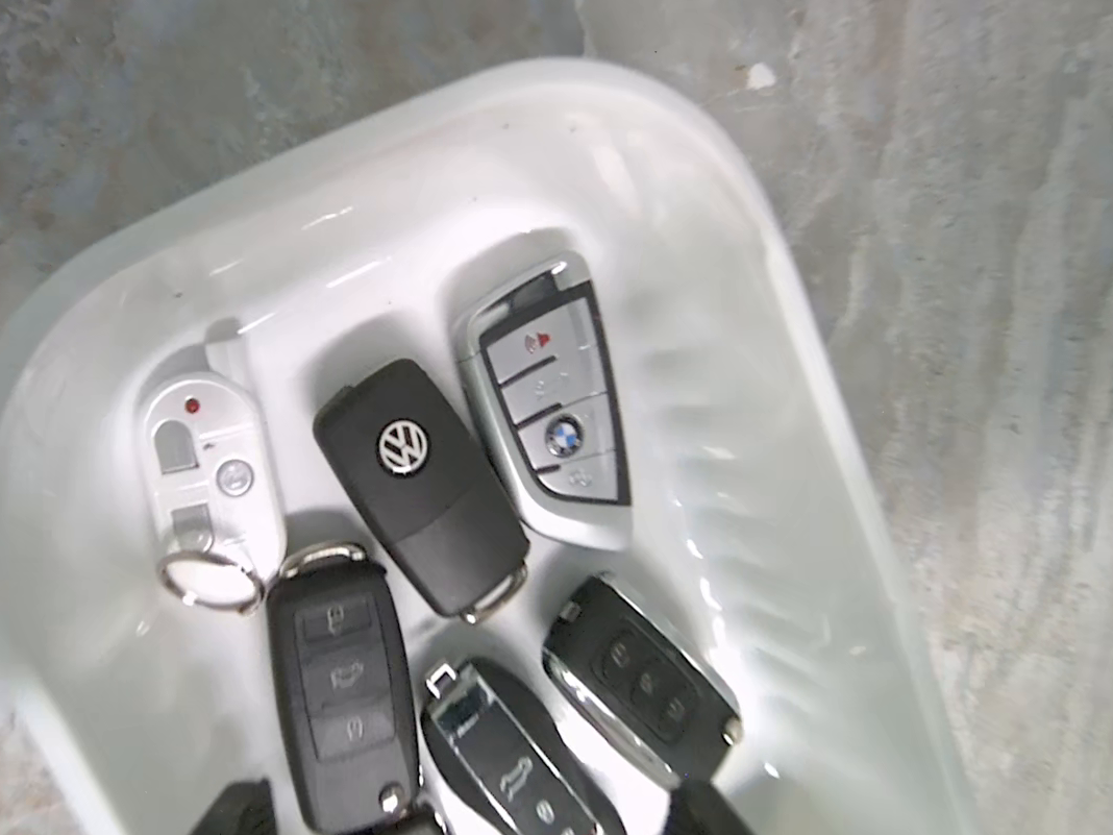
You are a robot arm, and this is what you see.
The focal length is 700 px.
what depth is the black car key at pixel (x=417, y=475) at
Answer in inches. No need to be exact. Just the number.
7
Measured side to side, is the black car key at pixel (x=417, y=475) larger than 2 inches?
No.
